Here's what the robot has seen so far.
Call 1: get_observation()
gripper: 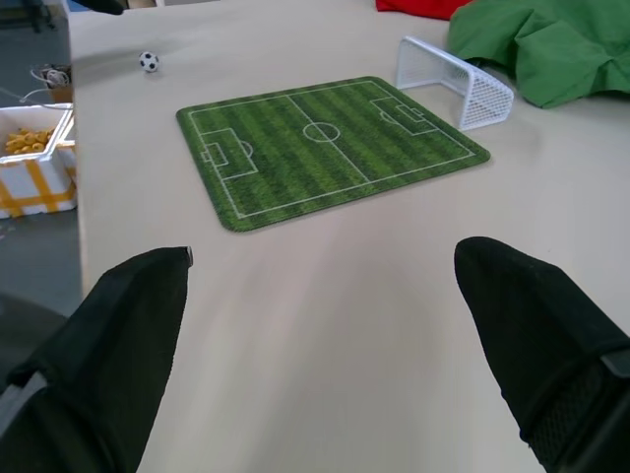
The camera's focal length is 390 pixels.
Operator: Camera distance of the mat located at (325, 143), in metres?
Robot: approx. 0.343 meters
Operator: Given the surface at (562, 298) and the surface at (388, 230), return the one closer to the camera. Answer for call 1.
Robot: the surface at (562, 298)
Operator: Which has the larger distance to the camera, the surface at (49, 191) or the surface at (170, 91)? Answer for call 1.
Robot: the surface at (49, 191)
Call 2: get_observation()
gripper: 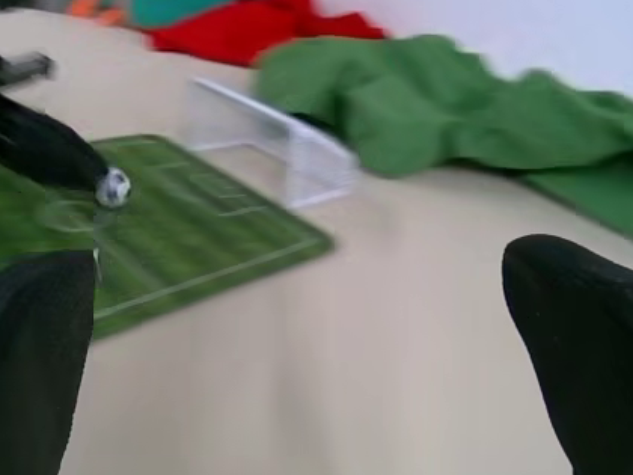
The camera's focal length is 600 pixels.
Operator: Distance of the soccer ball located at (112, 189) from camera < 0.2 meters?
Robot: no
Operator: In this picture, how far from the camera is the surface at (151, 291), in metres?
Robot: approx. 0.273 meters
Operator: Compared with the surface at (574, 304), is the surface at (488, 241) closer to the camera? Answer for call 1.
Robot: no
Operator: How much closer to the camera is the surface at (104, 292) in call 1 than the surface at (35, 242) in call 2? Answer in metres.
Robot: 0.220 meters
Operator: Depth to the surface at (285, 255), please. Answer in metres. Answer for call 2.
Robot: approx. 0.329 meters
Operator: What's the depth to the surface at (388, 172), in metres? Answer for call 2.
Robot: approx. 0.470 meters
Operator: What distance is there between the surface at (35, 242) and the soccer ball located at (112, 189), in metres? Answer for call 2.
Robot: approx. 0.046 meters
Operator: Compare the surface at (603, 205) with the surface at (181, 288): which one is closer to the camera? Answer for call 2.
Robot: the surface at (181, 288)
